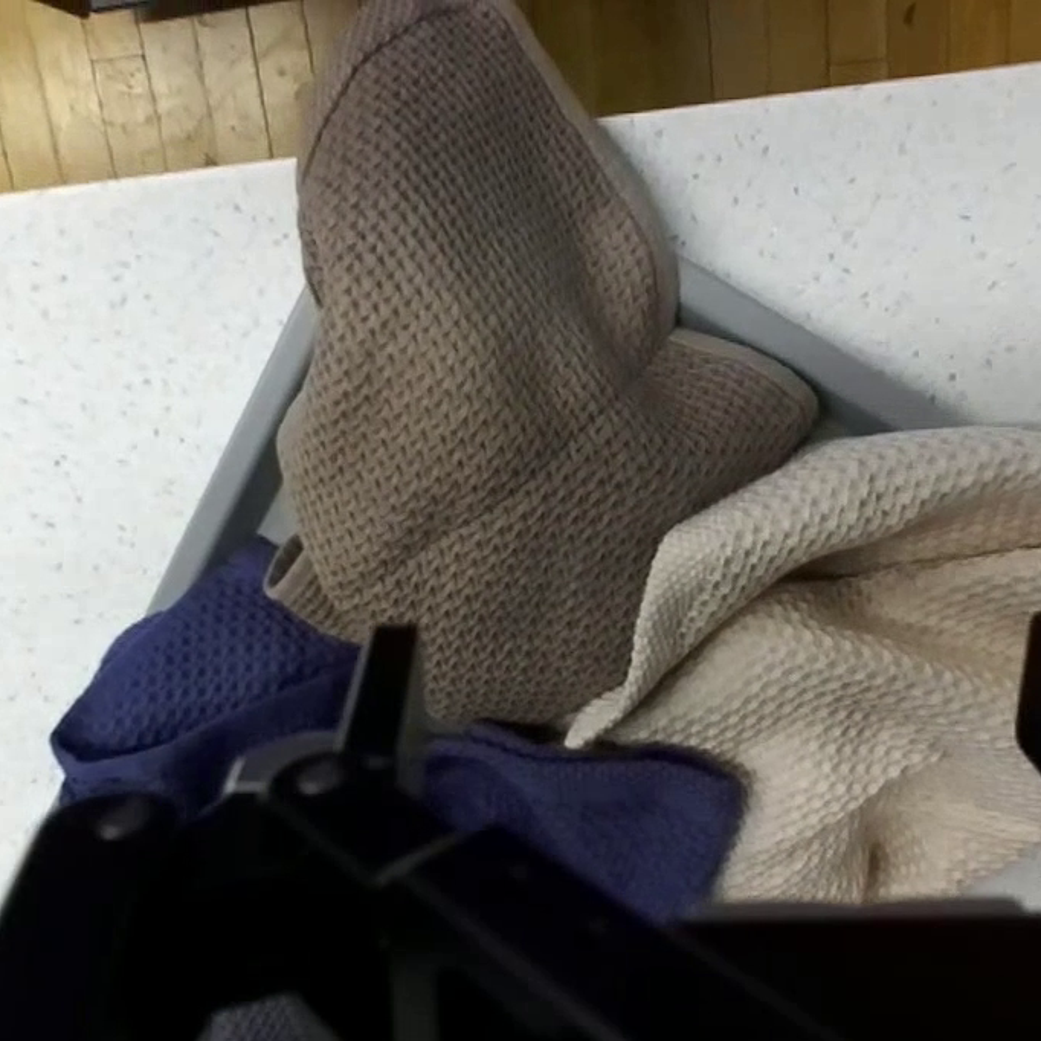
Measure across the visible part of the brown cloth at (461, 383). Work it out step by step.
Real size ≈ 17.0 cm
Opposite edges: (292, 609), (626, 165)
Size in pixels = √((626 − 292)² + (609 − 165)²) = 556 px
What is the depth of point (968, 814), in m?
0.369
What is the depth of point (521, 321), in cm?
30.9
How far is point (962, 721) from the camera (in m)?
0.335
